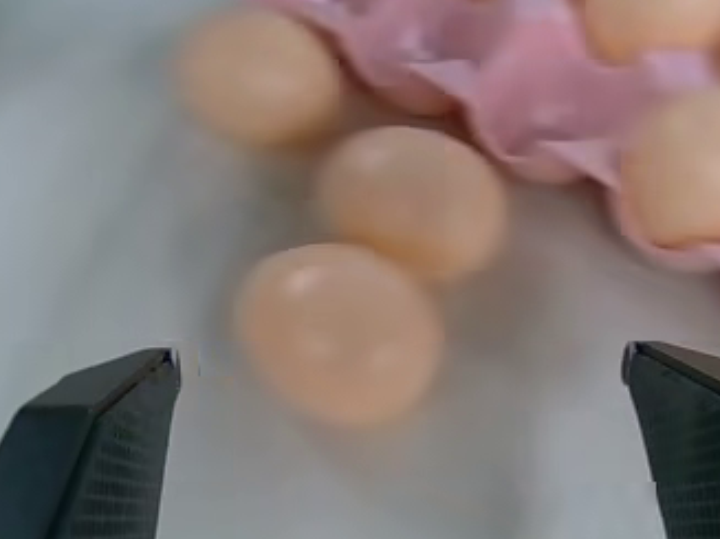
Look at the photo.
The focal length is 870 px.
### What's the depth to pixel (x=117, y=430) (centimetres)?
7.7 cm

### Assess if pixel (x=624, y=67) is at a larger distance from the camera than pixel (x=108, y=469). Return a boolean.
true

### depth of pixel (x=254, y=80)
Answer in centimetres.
23.2 cm

